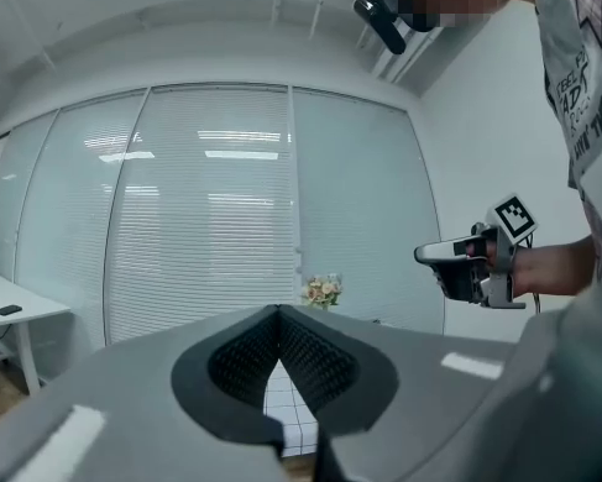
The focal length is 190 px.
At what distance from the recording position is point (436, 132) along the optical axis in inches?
53.36

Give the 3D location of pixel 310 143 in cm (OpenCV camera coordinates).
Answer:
(7.4, -62.7, 111.0)

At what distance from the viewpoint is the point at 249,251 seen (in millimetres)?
945

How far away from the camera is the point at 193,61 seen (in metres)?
0.95

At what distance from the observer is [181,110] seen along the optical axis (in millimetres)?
918

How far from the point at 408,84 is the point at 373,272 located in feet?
6.84

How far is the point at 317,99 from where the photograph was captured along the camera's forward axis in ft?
3.88

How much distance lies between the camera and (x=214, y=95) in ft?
3.25

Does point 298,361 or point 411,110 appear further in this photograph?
point 411,110

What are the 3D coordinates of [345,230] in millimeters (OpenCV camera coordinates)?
(260, -59, 1083)

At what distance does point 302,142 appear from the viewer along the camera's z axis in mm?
1097

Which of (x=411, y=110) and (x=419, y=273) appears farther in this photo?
(x=411, y=110)

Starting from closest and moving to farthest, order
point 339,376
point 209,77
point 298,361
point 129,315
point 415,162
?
point 339,376
point 298,361
point 129,315
point 209,77
point 415,162

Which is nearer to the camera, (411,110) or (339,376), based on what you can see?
(339,376)

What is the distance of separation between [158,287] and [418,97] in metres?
2.79

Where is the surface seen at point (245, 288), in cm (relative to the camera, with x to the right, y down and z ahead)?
(-27.9, 24.8, 92.0)

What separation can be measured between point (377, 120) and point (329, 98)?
43.6cm

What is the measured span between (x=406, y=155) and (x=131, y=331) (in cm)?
218.1

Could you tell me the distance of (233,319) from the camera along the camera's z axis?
8.9 cm

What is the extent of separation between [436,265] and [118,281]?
1.29 meters

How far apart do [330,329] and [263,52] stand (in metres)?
2.00

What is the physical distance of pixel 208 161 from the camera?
0.94 meters

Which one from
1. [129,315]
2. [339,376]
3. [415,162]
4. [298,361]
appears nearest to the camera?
[339,376]
